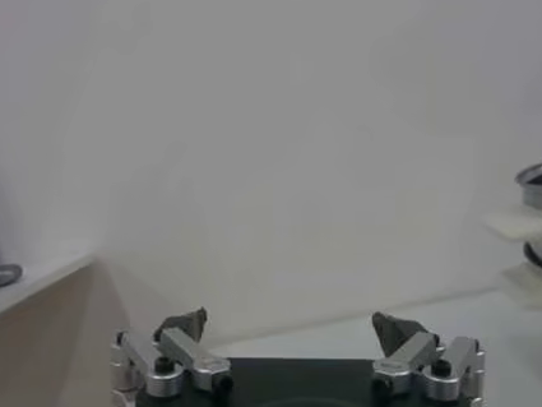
- Is the spot at <483, 272> out past 100 cm from the camera?
[1] Yes
[2] No
- [2]
- Is the spot at <434, 268> out past 100 cm from the camera?
[1] No
[2] Yes
- [1]
- Is the spot at <80, 47> out past 29 cm from the camera?
[1] Yes
[2] No
- [1]
- Is the spot at <417, 55> out past 200 cm from the camera?
[1] Yes
[2] No
- [2]
- Is the spot at <453, 148> out past 30 cm from the camera?
[1] No
[2] Yes
- [2]
